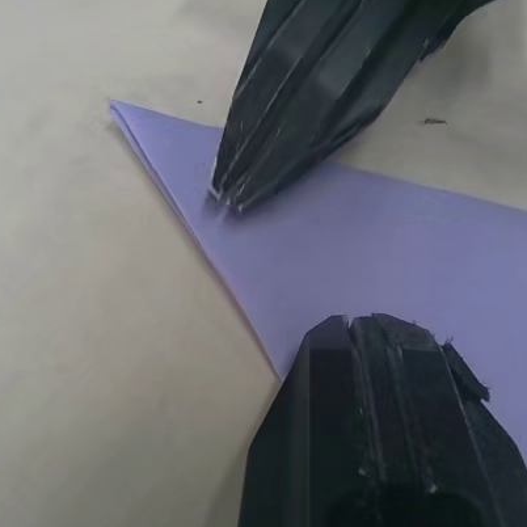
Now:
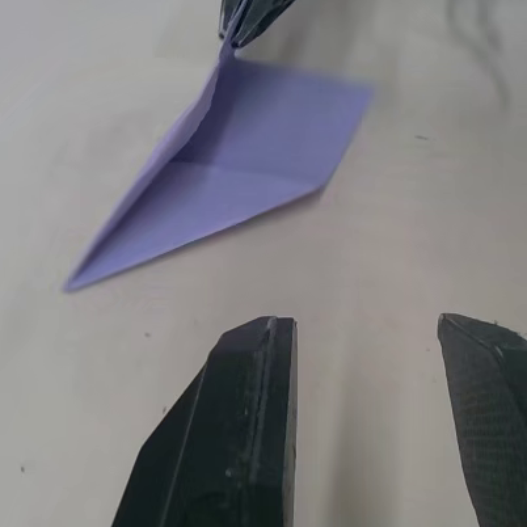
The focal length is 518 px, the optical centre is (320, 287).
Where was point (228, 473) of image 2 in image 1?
on the gripper
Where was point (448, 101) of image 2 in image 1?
out of view
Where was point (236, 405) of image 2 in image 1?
on the gripper
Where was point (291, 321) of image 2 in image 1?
on the gripper
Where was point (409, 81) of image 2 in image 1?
out of view
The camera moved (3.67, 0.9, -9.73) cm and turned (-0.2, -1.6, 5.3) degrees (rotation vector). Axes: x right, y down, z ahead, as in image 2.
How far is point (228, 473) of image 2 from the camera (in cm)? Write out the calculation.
Match in image 1: it moves with the camera, so can't triangulate
Depth: about 5.8 cm
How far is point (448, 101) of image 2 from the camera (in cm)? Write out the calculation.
Match in image 1: out of view, so can't triangulate
Depth: about 24.3 cm
